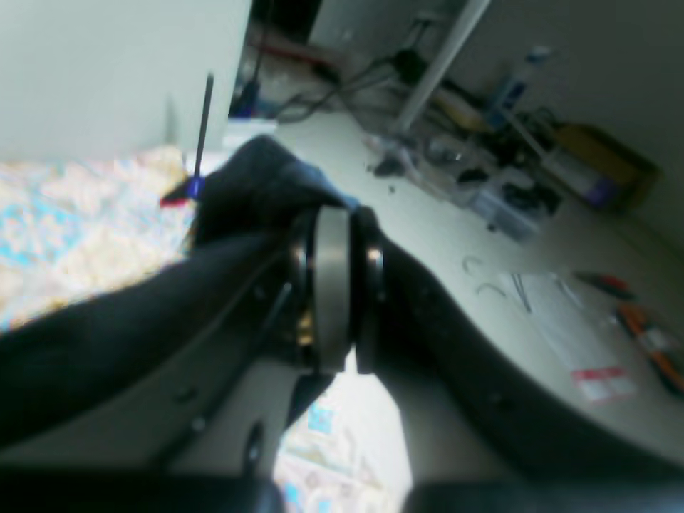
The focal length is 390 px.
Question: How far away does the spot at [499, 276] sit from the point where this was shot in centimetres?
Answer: ~79 cm.

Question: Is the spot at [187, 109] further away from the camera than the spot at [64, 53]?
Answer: Yes.

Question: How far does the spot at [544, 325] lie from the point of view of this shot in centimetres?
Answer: ~73 cm.

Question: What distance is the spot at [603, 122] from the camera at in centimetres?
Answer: ~135 cm.

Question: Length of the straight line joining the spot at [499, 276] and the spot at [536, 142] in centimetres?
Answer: ~82 cm.

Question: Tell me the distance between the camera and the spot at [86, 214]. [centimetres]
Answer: ~47 cm.

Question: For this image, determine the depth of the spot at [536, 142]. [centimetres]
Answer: ~137 cm.

